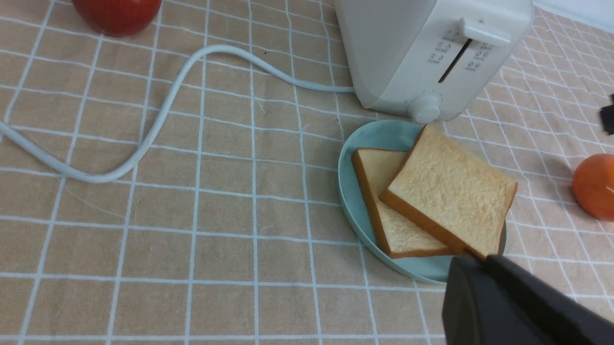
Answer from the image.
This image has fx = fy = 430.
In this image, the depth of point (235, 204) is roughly 36.4 cm.
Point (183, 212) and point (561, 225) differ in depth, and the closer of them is point (183, 212).
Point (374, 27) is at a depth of 45.0 cm.
